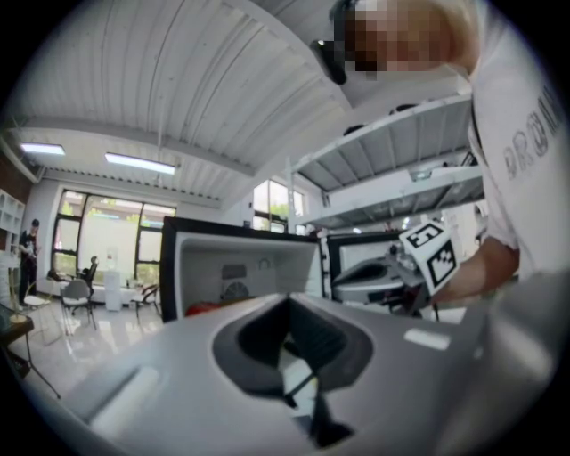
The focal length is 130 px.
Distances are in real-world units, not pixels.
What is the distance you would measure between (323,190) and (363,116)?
96.8 centimetres

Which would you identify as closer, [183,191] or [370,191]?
[370,191]

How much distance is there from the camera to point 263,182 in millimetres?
2506

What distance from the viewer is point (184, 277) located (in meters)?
0.30

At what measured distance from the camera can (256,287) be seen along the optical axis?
1.488ft

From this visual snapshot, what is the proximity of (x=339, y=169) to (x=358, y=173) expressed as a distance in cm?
19.7

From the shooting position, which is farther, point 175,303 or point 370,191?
point 370,191

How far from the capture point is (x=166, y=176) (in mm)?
2241

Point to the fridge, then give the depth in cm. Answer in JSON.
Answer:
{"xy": [240, 267], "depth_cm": 43.0}

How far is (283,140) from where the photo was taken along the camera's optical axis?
1846mm

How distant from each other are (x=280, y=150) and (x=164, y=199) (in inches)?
121.42

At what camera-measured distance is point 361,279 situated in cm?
21.6

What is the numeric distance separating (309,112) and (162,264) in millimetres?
2021

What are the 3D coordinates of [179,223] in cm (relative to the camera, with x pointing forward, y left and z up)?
(16.4, 15.3, 0.6)

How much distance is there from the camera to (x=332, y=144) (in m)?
0.77

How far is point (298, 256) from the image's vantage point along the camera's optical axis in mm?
454

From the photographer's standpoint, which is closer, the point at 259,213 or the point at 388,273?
the point at 388,273

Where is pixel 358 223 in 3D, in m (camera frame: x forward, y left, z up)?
(1.137, -0.661, 0.038)
